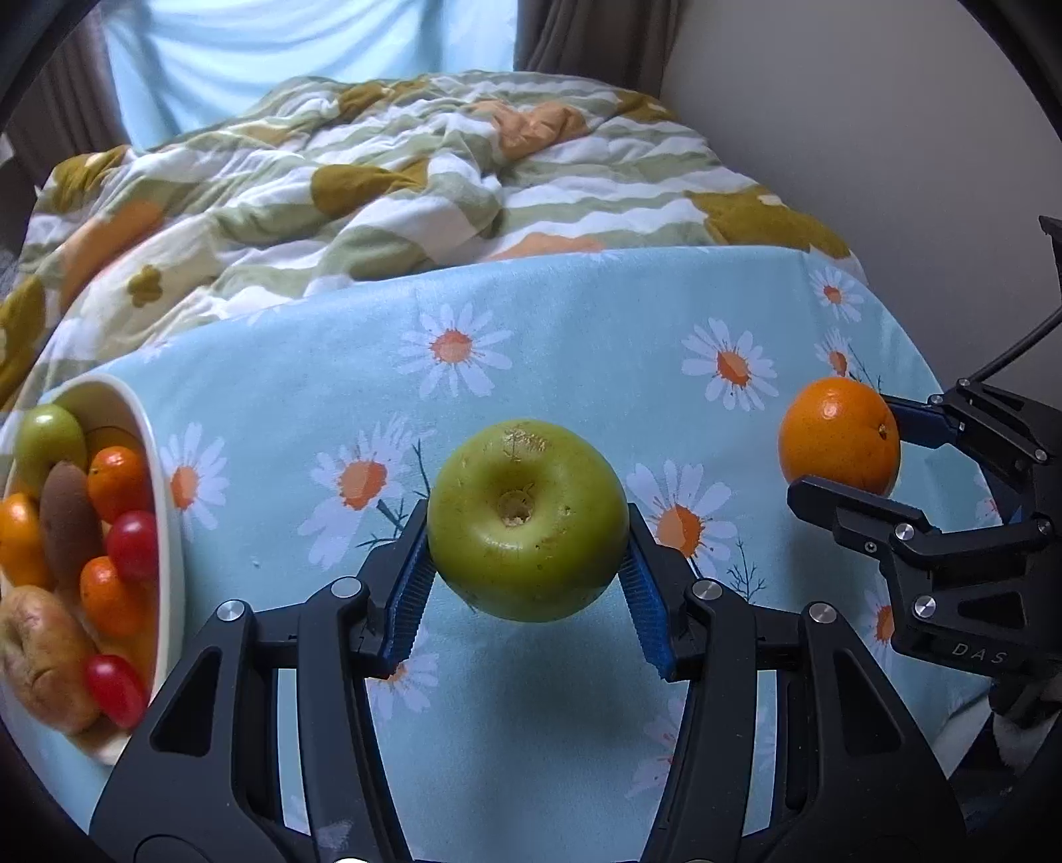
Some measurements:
| estimated width of the green apple @ (529, 522) (centimetres) | 4.7 |
| the orange @ (838, 433)/the green apple @ (529, 522) closer to camera | green apple |
